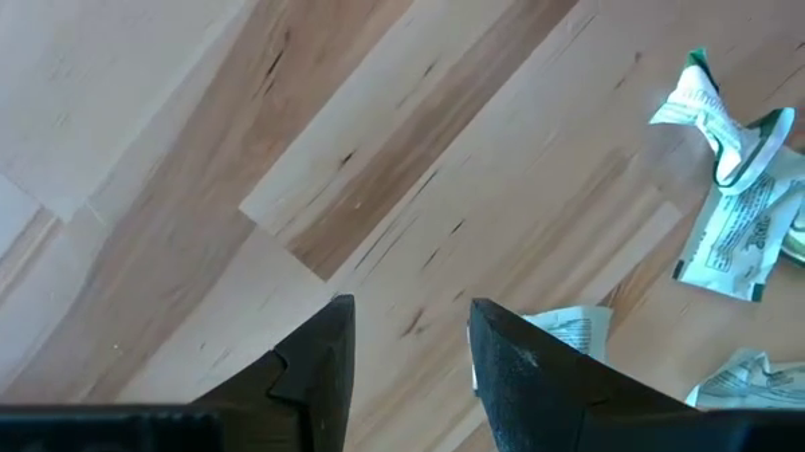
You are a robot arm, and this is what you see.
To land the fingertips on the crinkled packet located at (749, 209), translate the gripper thirteen centimetres to the right, one centimetre up and six centimetres forward.
